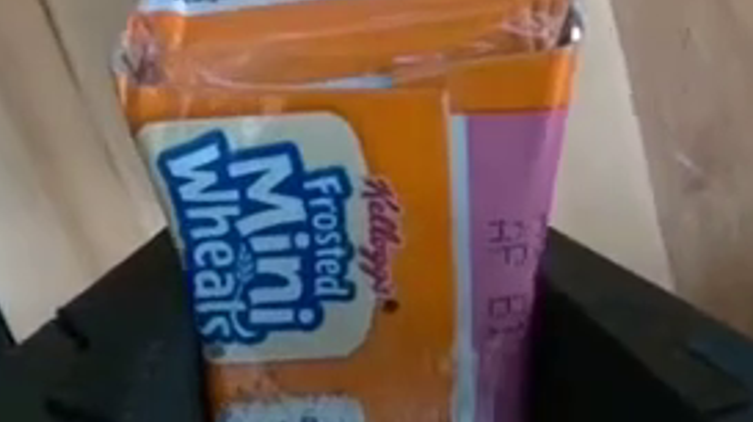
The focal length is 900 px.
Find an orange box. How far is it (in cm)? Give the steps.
Pixel: (348, 56)
Edge pixels: (169, 217), (544, 217)
Span in pixels = 544 - 169 = 375 px
Real span ~ 3.3 cm
Depth = focal length * real span / span in pixels = 900 * 3.3 / 375 = 7.9 cm
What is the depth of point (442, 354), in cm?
8.3
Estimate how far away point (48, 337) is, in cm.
7.2
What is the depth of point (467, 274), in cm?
8.0
